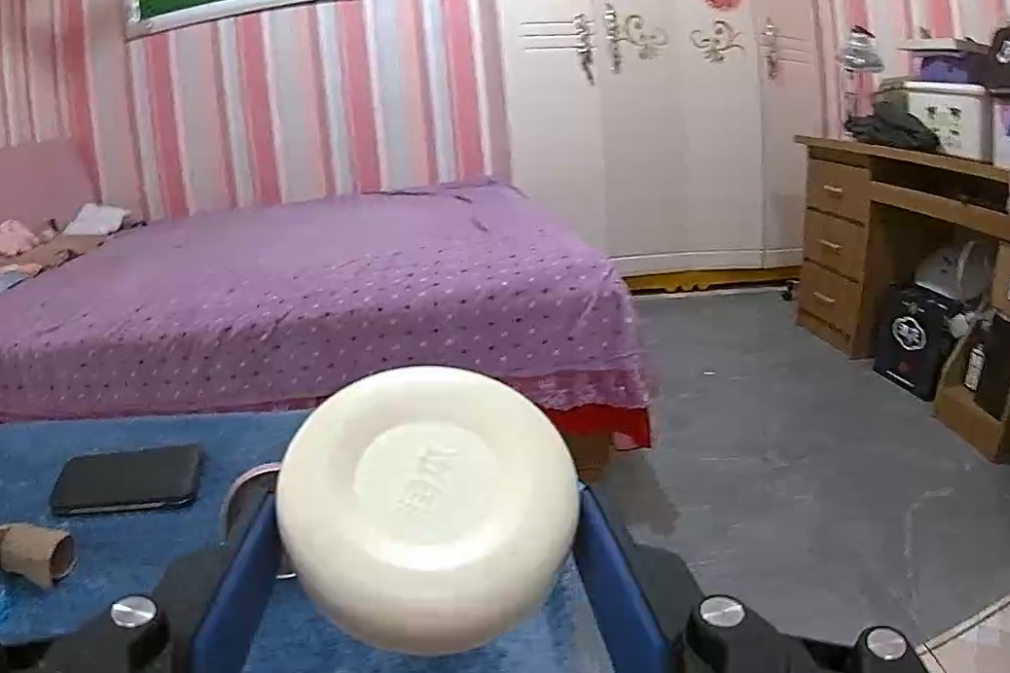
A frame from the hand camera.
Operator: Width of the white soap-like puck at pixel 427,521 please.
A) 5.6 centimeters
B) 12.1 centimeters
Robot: A
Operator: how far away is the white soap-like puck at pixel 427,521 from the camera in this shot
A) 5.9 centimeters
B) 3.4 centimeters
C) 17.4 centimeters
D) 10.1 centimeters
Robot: D
